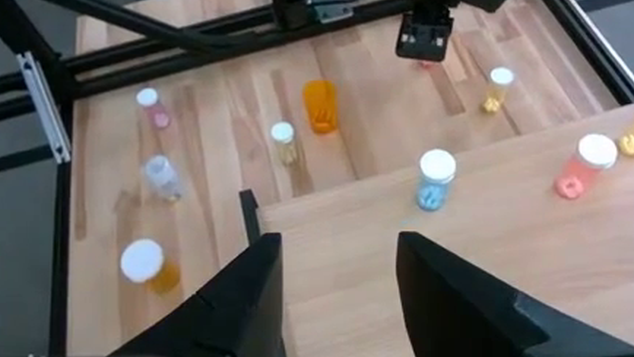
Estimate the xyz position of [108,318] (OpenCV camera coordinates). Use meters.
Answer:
(-0.241, 0.161, 0.542)

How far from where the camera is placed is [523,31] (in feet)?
2.26

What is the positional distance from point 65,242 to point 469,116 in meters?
0.55

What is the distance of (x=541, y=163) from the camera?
0.42 meters

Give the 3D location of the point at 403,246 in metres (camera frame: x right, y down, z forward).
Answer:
(0.019, 0.015, 0.103)

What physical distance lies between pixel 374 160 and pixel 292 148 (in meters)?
0.10

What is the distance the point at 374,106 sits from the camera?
651 millimetres

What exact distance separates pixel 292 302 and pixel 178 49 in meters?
0.49

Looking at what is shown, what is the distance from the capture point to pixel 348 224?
0.41m

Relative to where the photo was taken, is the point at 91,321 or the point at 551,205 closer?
the point at 551,205

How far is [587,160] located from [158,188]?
45.6cm

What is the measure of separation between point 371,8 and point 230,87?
0.25 m

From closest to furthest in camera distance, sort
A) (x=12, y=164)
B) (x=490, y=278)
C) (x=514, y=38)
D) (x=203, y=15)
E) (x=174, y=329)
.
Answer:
(x=174, y=329), (x=490, y=278), (x=514, y=38), (x=203, y=15), (x=12, y=164)

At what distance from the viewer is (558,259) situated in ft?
1.24

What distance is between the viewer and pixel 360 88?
0.67 m

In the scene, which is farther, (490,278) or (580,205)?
(580,205)

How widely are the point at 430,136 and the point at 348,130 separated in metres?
0.11

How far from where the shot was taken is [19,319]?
4.758 feet

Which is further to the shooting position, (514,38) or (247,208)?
(514,38)

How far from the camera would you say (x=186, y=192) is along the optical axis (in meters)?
0.61

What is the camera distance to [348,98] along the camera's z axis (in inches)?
26.05

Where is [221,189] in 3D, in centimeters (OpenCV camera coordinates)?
(-12.4, 1.4, 61.2)

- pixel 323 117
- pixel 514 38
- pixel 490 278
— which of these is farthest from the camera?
pixel 514 38
